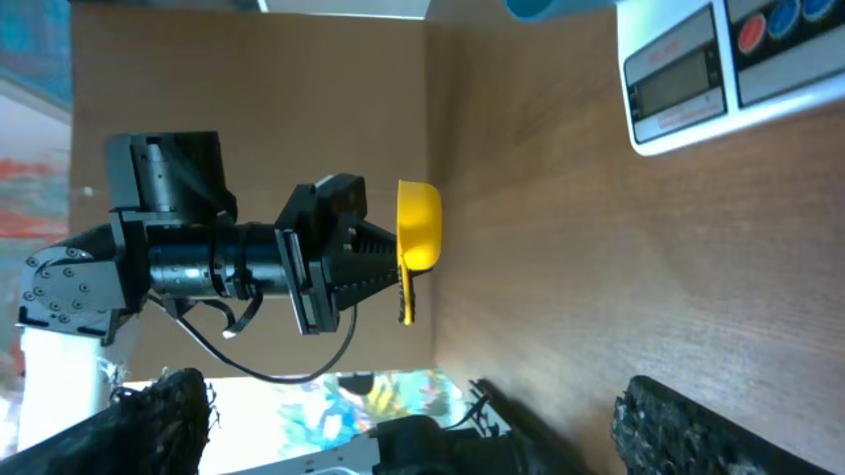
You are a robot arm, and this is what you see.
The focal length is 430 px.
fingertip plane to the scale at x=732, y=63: 15.0 centimeters.
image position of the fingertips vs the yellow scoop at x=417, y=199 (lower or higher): Lower.
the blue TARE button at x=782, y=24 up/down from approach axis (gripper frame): Up: 7.8 centimeters.
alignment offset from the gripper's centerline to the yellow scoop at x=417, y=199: Left: 0.2 centimeters, down: 2.8 centimeters.
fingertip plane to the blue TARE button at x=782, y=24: 13.1 centimeters.
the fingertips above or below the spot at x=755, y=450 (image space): Above.
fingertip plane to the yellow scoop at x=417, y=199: 20.6 centimeters.
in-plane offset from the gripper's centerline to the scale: Right: 15.0 centimeters, up: 6.2 centimeters.
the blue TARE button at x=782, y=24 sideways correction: Right: 15.4 centimeters.
